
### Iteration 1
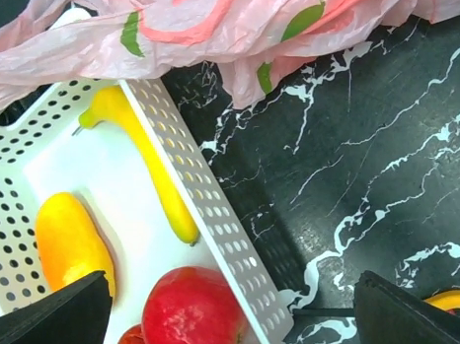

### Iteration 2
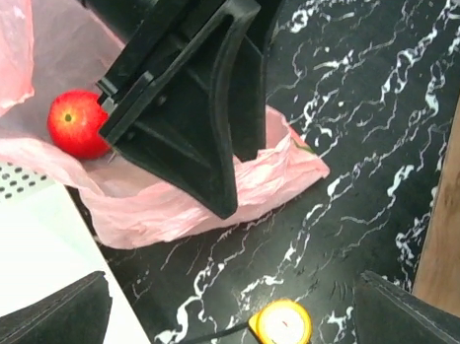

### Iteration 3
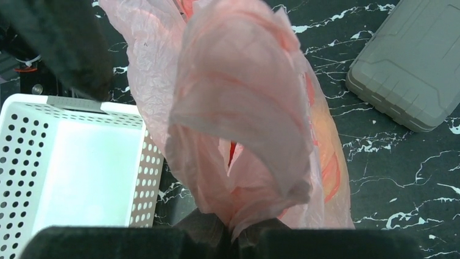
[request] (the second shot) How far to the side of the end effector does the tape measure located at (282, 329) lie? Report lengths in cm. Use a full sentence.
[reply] The sideways correction needed to align the end effector with the tape measure located at (282, 329) is 5.6 cm to the right.
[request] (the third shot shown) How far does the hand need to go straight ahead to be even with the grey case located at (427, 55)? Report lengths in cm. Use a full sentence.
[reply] The remaining forward travel before the fingers are even with the grey case located at (427, 55) is 19.1 cm.
